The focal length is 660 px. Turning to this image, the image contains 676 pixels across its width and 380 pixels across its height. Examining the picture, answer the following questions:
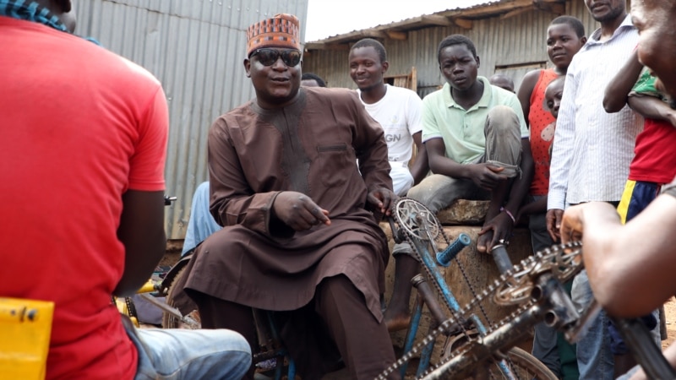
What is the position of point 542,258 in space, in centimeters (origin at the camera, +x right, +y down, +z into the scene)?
(41, 14, 132)

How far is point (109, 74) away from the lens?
1645 mm

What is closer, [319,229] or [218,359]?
[218,359]

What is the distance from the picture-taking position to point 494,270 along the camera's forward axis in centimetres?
443

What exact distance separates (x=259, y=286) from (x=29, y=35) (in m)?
1.90

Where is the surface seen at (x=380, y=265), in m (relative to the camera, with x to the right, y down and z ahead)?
(0.22, 0.39, 3.36)

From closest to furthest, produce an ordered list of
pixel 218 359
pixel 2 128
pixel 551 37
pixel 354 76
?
pixel 2 128
pixel 218 359
pixel 551 37
pixel 354 76

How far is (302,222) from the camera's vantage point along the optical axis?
3070 mm

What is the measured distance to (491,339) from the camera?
1383mm

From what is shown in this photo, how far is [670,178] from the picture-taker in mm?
3023

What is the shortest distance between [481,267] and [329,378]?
126 centimetres

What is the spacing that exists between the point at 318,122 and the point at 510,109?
52.2 inches

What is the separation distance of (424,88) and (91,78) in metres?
11.2

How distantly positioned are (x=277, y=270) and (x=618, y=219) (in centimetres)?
210

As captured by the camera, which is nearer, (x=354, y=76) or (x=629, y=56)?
(x=629, y=56)

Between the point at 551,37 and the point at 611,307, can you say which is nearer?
the point at 611,307

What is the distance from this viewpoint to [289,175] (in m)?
3.58

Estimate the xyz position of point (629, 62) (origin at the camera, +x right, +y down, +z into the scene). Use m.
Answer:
(1.40, -0.62, 3.17)

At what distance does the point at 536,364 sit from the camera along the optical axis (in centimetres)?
309

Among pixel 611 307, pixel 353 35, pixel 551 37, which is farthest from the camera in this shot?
pixel 353 35

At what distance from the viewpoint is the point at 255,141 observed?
11.9ft

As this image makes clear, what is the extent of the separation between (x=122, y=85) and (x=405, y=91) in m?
4.17

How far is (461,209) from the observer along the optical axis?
455cm
